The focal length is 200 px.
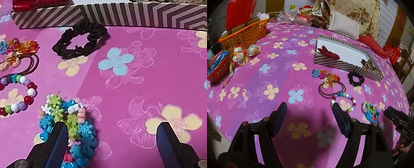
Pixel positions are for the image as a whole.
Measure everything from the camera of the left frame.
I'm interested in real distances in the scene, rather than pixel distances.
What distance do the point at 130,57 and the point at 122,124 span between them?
80mm

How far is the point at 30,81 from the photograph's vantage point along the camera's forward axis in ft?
0.734

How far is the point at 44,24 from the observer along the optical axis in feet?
0.954

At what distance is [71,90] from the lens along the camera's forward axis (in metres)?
0.204

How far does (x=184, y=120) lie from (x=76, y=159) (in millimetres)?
95

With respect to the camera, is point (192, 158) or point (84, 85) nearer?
point (192, 158)

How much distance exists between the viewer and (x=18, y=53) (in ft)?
0.870

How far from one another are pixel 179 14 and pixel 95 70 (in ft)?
0.381

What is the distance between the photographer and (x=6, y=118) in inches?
7.99

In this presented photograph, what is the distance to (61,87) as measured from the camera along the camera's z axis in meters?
0.211

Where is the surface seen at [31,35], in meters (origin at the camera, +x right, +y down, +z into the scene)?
(-0.119, -0.079, 0.299)

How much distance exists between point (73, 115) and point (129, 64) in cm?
8.2

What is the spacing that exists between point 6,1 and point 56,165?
1.752 ft

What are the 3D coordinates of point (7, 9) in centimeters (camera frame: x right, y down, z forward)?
(-23.7, -18.1, 41.3)

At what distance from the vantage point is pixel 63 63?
0.234 meters

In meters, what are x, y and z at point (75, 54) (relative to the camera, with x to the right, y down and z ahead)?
(-0.035, -0.035, 0.237)

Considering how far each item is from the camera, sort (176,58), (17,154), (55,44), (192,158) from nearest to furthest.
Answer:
(192,158)
(17,154)
(176,58)
(55,44)

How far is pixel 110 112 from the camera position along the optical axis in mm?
176

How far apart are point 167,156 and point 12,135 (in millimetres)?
162

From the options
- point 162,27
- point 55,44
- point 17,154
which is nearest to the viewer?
point 17,154

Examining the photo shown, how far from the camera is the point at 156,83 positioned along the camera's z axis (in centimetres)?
18.2

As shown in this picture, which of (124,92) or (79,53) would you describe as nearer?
(124,92)

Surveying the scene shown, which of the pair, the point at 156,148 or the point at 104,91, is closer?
the point at 156,148
